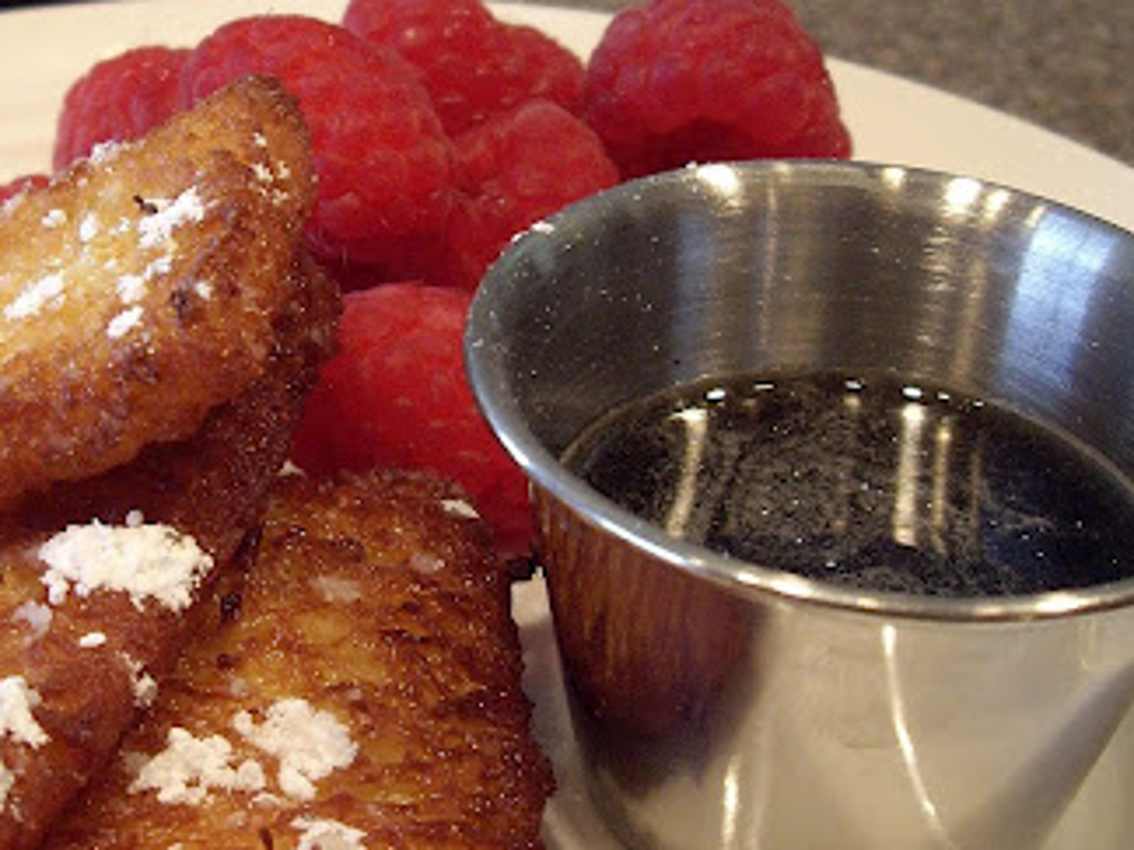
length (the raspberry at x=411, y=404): 2.9 centimetres
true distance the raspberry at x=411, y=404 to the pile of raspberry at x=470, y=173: 3.1 centimetres
